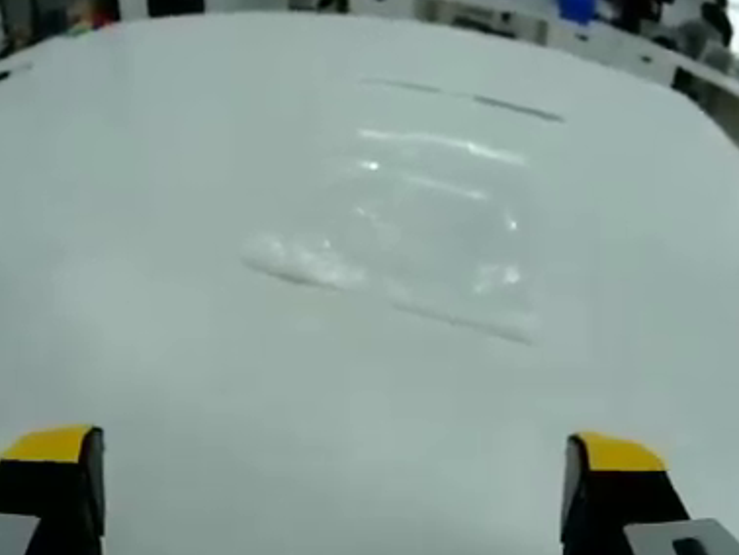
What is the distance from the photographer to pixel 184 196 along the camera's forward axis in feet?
0.963

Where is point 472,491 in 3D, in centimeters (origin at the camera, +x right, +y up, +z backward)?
(4.5, -9.2, -15.6)

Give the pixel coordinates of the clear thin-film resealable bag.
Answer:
(415, 235)

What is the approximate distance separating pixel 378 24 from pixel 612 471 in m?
1.070

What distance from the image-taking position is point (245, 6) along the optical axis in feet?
7.468

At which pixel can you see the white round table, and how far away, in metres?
(290, 479), 0.155 metres

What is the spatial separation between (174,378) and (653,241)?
14.44 inches

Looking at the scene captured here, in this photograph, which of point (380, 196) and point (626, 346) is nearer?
point (626, 346)

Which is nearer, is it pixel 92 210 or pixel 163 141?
pixel 92 210

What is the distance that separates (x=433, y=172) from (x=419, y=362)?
0.192 metres

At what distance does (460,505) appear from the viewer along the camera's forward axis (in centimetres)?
15.2

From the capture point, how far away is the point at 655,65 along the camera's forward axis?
178.8 cm

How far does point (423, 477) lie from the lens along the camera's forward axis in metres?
0.160

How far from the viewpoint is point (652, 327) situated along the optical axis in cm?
22.7

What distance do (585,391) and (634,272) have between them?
12.6cm

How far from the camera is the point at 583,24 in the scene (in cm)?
182.6

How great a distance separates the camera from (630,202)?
34.0 cm

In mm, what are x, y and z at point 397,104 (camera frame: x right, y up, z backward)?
(36, 202, -457)
